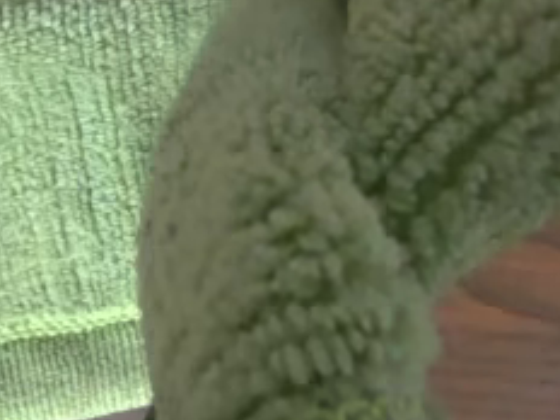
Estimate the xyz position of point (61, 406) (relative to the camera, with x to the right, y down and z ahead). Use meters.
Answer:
(-0.052, 0.046, 0.189)

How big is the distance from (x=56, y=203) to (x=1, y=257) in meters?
0.018

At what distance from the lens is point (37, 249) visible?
0.178 metres

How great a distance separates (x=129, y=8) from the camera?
6.38 inches

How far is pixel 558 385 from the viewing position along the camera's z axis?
0.762 ft

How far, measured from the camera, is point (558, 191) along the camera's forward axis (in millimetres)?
105

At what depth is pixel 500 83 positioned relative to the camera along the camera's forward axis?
0.104m

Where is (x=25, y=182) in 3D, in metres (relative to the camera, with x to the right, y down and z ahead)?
(-0.057, -0.006, 0.171)

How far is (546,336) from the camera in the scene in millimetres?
226

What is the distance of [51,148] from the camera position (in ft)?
0.555

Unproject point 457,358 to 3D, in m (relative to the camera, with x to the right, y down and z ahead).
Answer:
(0.048, 0.040, 0.222)

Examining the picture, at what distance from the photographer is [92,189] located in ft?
0.573

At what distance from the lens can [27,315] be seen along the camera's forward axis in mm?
184
